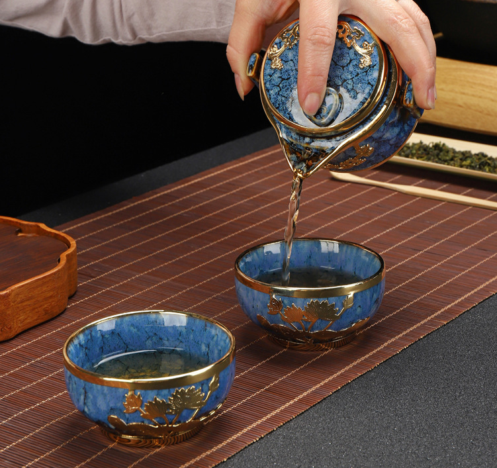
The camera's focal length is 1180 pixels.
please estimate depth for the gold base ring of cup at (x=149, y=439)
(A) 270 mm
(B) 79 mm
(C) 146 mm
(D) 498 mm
D

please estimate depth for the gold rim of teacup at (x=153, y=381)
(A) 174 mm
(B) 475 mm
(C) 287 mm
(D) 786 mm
B

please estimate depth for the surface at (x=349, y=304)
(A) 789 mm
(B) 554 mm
B

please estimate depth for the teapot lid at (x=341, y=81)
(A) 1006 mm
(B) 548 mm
B

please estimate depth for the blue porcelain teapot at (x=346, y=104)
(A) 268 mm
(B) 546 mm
B

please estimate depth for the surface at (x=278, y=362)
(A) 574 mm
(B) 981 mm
A

